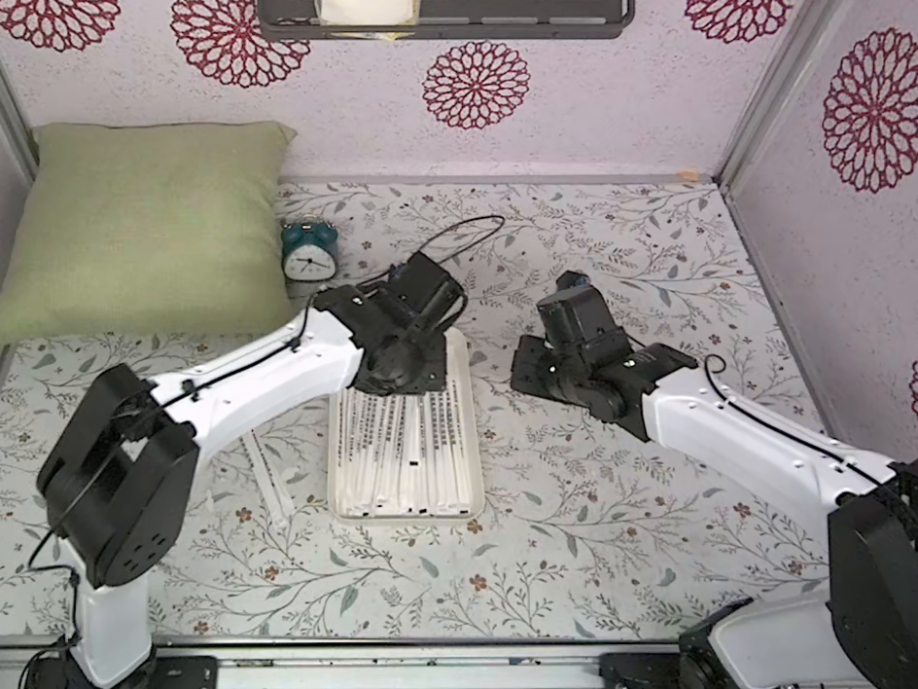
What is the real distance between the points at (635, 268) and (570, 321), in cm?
48.4
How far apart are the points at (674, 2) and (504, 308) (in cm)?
50.7
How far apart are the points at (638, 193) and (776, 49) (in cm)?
29.4
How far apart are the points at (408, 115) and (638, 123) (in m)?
0.39
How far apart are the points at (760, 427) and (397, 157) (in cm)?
81.2
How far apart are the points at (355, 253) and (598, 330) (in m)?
0.52
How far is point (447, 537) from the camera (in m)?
0.86
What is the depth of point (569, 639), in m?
0.80
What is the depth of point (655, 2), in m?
1.04
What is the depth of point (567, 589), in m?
0.83
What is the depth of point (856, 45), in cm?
98.0
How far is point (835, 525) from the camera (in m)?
0.45
